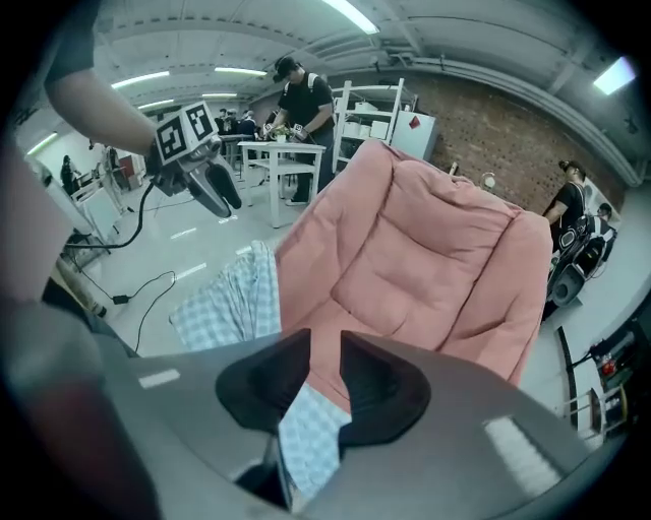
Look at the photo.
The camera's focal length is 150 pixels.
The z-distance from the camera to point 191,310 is 19 cm.
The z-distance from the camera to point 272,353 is 7 cm.
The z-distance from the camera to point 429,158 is 194 cm.
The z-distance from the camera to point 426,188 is 36 cm.
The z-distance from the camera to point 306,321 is 38 cm.
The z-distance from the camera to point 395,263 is 43 cm.
